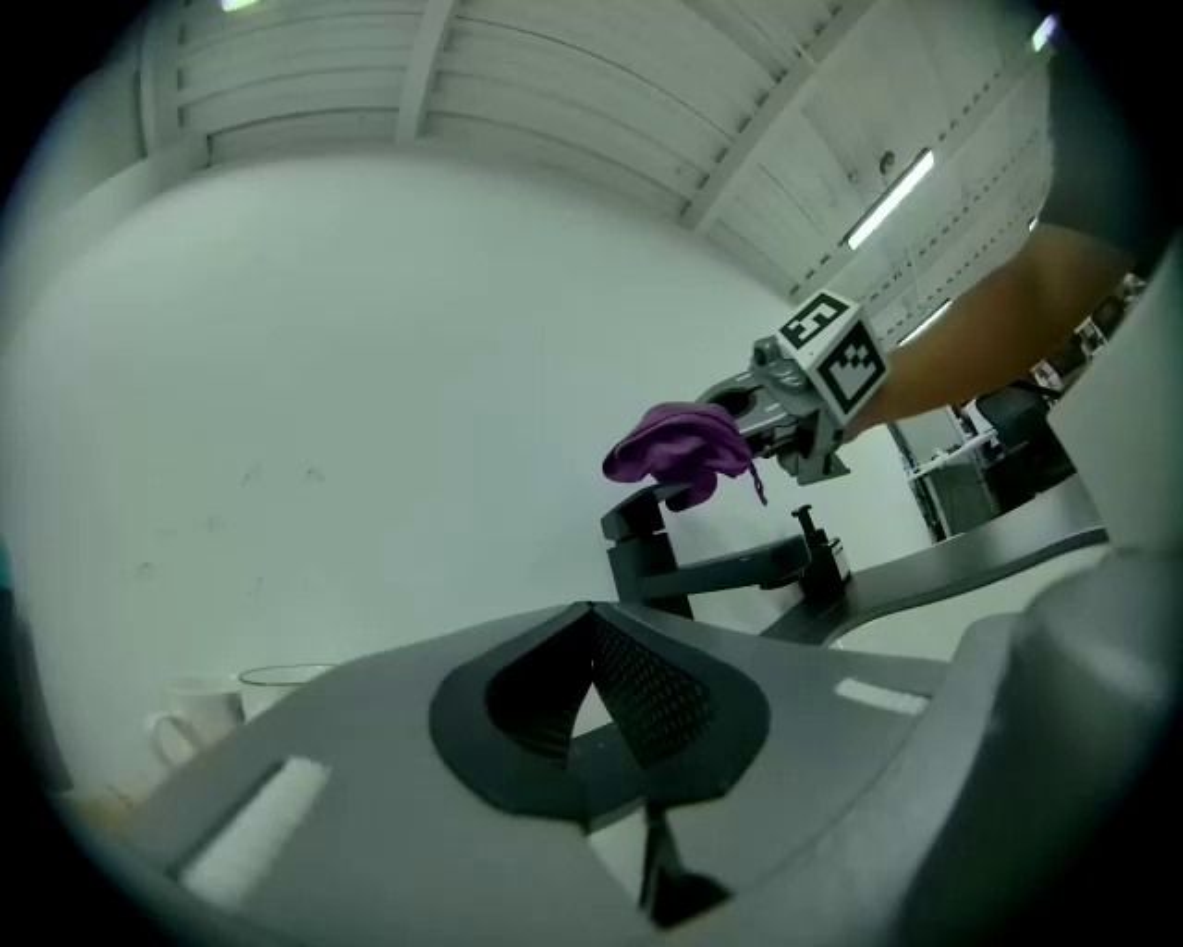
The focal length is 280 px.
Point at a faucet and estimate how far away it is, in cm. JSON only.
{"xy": [710, 574], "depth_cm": 14.3}
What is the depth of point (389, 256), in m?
0.340
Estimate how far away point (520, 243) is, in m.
0.510
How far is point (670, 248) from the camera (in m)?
1.017
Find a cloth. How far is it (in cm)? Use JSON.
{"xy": [679, 446], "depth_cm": 19.0}
